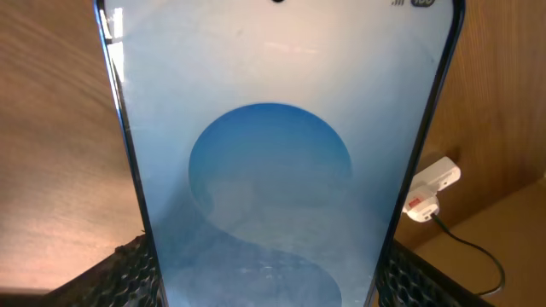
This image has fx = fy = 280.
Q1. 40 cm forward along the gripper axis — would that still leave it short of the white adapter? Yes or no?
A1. No.

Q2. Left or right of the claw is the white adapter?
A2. right

